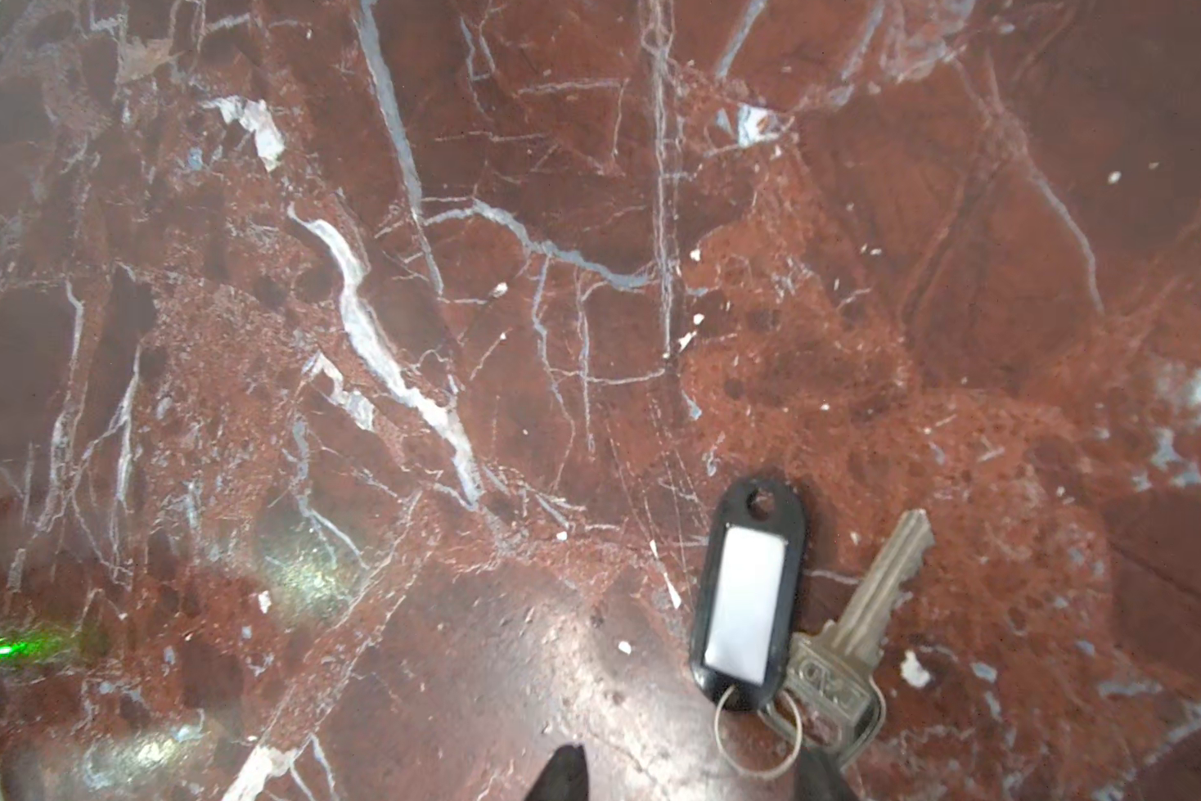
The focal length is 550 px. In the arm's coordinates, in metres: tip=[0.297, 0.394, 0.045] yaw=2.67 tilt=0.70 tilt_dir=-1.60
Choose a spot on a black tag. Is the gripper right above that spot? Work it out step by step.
Black tag: at (747, 600)
Where the gripper would land: (724, 719)
Gap right in the picture: about 0.007 m
Gap up in the picture: about 0.025 m
Picture right, in the arm's axes = (cos(yaw), sin(yaw)) = (cos(2.67), sin(2.67)) = (-0.891, 0.454)
Picture up, in the arm's axes = (-sin(yaw), cos(yaw)) = (-0.454, -0.891)
Move = gap right * picture right + gap up * picture up = 0.007 * (-0.891, 0.454) + 0.025 * (-0.454, -0.891) = (-0.018, -0.019) m
Goal = tip + move = (0.297, 0.394) + (-0.018, -0.019) = (0.279, 0.375) m
Length of the move = sqrt((-0.018)^2 + (-0.019)^2) = 0.026 m
Lined up (within 0.02 m)? 0.026 >= 0.02, so no
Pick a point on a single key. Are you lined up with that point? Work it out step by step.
Single key: at (860, 632)
Where the gripper would land: (724, 719)
Gap right in the picture: about 0.030 m
Gap up in the picture: about 0.019 m
Picture right, in the arm's axes = (cos(yaw), sin(yaw)) = (cos(2.67), sin(2.67)) = (-0.891, 0.454)
Picture up, in the arm's axes = (-sin(yaw), cos(yaw)) = (-0.454, -0.891)
Move = gap right * picture right + gap up * picture up = 0.030 * (-0.891, 0.454) + 0.019 * (-0.454, -0.891) = (-0.035, -0.003) m
Goal = tip + move = (0.297, 0.394) + (-0.035, -0.003) = (0.262, 0.391) m
Length of the move = sqrt((-0.035)^2 + (-0.003)^2) = 0.035 m
Lined up (within 0.02 m)? 0.035 >= 0.02, so no
